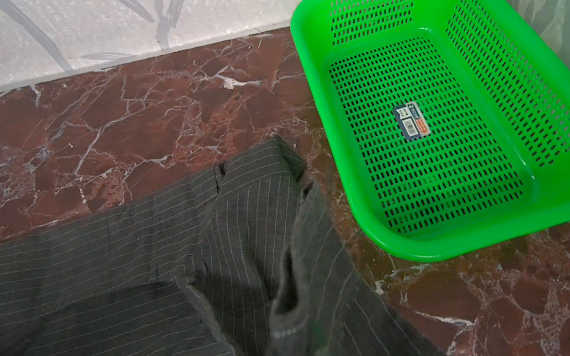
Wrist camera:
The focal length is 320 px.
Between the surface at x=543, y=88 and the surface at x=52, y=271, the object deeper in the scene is the surface at x=52, y=271.
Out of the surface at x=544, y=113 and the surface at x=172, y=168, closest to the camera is the surface at x=544, y=113.
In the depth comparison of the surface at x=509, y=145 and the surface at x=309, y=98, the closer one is the surface at x=509, y=145.
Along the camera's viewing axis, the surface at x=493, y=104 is 42.6 cm out.
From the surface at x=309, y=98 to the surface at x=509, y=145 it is 27.9 cm.
